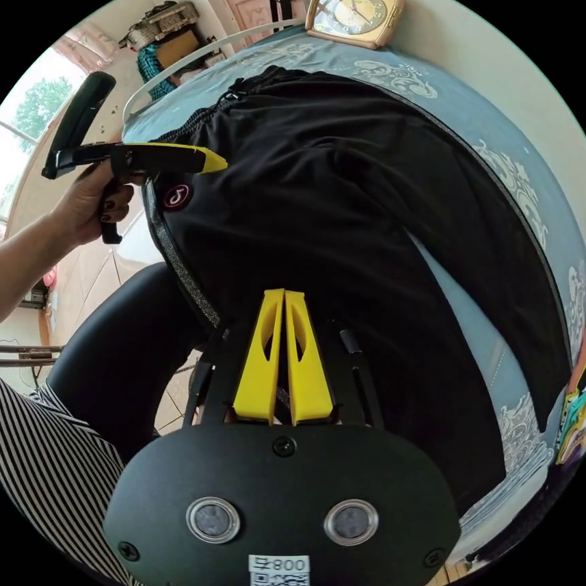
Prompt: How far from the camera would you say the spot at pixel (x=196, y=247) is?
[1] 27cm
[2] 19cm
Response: 2

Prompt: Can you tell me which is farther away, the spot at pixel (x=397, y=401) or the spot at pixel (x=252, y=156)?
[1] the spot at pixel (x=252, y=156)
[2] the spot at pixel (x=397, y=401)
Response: 1

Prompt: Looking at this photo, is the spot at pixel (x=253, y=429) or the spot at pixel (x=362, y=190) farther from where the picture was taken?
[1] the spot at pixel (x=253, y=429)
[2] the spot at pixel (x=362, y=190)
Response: 2

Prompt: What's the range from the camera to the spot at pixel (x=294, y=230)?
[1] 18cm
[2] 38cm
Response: 1

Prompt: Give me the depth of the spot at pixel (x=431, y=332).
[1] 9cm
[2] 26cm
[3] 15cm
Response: 3

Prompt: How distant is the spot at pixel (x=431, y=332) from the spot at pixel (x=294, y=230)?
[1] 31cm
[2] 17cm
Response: 2

